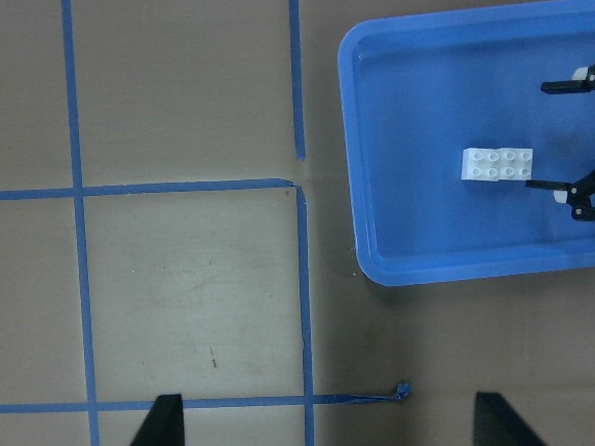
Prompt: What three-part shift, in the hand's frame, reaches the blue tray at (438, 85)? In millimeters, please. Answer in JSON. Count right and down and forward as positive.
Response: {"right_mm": 140, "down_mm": -171, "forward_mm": 358}

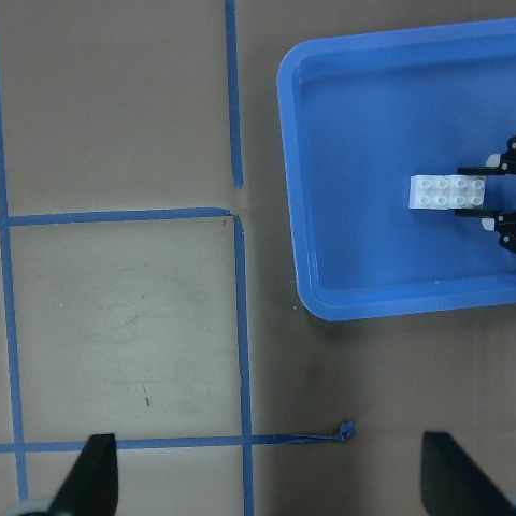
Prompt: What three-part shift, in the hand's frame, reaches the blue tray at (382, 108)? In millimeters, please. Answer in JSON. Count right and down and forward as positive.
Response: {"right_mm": 137, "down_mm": -173, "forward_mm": 355}

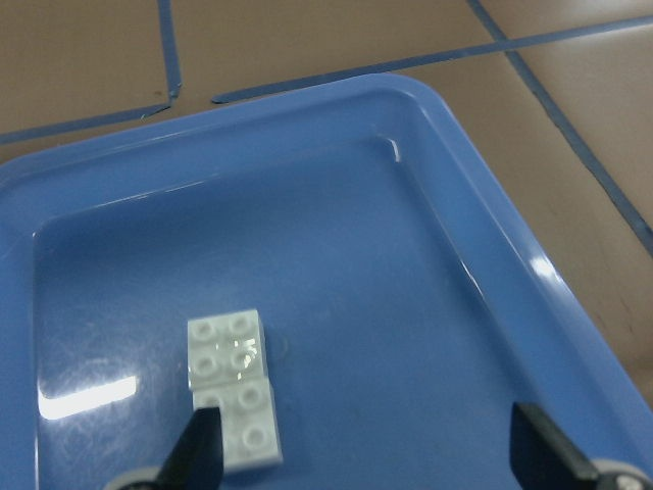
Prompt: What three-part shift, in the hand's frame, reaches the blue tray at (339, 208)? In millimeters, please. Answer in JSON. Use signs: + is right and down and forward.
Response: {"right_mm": -6, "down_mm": -69, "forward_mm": 118}

